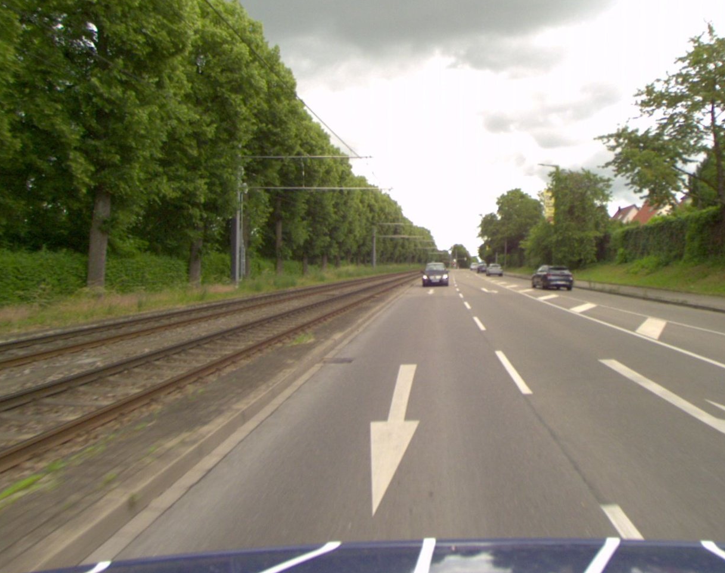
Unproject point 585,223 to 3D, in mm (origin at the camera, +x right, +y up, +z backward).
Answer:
(20043, 5652, -46058)

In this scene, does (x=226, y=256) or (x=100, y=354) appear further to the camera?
(x=226, y=256)

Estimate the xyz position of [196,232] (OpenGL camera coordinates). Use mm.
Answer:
(-7667, 2614, -27014)

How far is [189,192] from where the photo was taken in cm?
2531

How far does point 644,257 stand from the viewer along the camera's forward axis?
3845cm

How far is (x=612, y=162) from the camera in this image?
26362 mm

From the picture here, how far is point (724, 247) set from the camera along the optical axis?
1071 inches

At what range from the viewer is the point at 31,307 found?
17579 millimetres

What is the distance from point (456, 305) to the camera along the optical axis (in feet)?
65.2

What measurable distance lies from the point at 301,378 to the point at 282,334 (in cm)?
702

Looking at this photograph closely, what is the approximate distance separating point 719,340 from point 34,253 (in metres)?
21.4

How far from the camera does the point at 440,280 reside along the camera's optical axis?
36.9 m

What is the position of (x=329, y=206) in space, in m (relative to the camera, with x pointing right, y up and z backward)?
(-2.63, 7.38, -50.17)

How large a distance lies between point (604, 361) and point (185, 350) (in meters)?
7.98

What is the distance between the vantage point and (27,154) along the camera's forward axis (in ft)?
57.7

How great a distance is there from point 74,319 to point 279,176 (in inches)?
990

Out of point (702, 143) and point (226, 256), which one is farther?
point (226, 256)

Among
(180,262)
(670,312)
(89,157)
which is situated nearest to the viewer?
(670,312)

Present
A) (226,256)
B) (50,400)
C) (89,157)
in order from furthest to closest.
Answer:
(226,256), (89,157), (50,400)

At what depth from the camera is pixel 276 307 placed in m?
23.0

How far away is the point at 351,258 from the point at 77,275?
55.6 meters

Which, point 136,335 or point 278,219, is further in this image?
point 278,219

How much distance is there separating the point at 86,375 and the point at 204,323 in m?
7.40
